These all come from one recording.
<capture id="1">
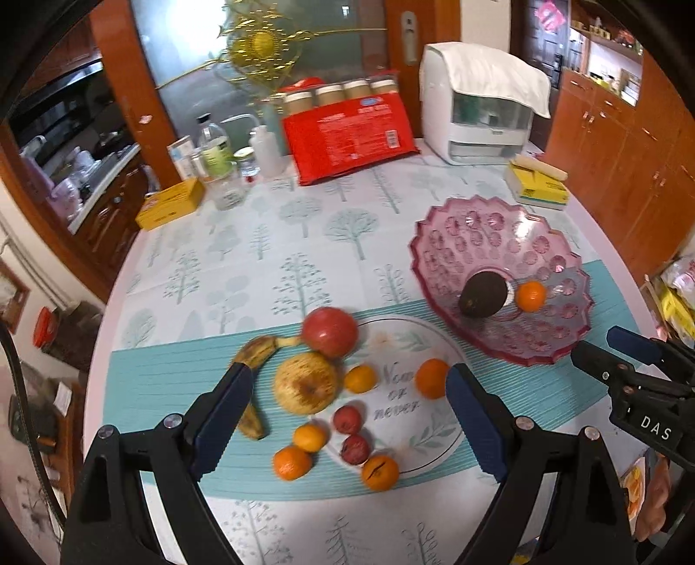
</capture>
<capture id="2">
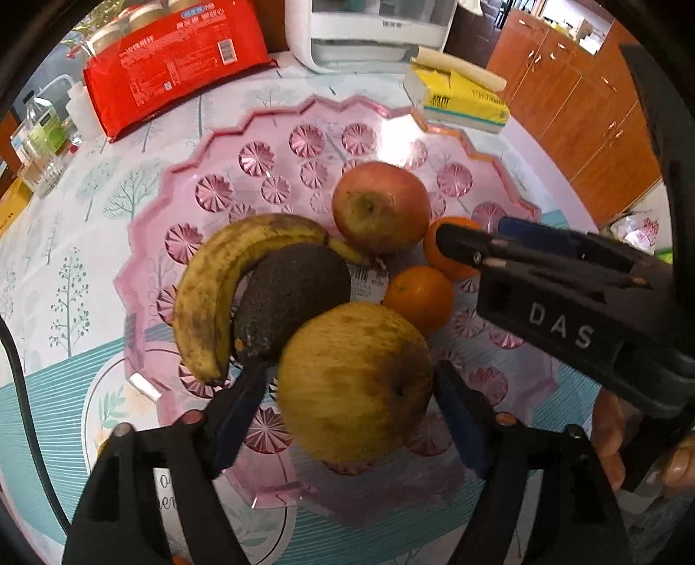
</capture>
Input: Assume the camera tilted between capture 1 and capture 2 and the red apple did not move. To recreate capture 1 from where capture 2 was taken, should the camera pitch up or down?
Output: up
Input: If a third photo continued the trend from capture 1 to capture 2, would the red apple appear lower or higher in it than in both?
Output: higher
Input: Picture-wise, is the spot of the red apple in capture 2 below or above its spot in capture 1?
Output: above
